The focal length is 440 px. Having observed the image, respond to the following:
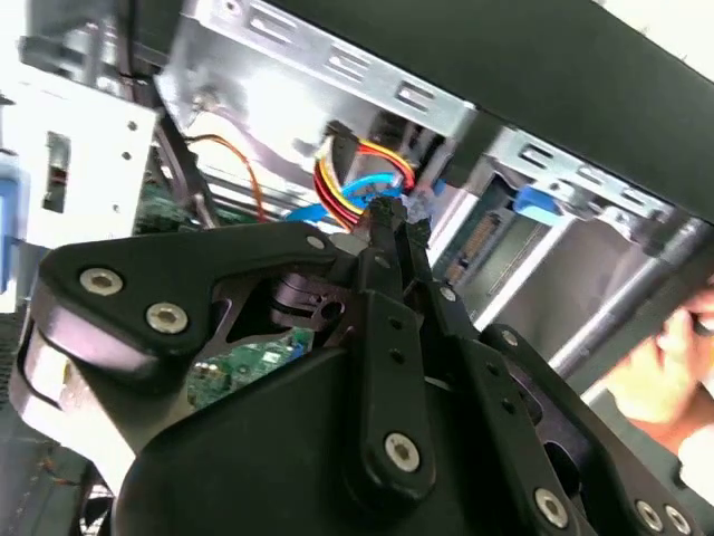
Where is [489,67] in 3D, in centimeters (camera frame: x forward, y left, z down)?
(12.5, -3.8, -5.6)

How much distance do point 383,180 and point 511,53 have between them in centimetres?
12.6

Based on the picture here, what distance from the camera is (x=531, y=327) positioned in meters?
0.261

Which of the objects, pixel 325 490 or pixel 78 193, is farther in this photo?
pixel 78 193

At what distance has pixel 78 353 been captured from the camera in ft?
0.220

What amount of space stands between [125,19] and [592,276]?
0.227m

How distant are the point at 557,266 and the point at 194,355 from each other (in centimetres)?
23.2

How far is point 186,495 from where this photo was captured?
0.172 ft

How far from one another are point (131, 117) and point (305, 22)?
0.059 m

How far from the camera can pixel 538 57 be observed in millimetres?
124

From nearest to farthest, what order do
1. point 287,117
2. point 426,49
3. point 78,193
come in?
point 426,49, point 78,193, point 287,117

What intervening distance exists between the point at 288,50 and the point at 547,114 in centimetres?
7.9

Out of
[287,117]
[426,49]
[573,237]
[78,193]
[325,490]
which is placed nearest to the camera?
[325,490]

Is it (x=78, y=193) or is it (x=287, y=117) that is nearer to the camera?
(x=78, y=193)

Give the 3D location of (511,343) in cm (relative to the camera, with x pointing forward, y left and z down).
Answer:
(11.6, -4.1, 2.0)

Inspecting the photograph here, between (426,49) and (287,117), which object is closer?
(426,49)

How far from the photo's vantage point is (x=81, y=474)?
1.137 ft

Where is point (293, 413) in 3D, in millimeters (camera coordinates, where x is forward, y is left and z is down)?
(70, 10, 23)

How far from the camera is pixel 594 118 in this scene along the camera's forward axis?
13.6 centimetres

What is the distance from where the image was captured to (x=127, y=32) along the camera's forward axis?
133 mm

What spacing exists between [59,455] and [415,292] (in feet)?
1.207

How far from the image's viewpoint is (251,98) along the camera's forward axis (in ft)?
0.932

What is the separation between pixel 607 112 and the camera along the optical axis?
0.135 meters
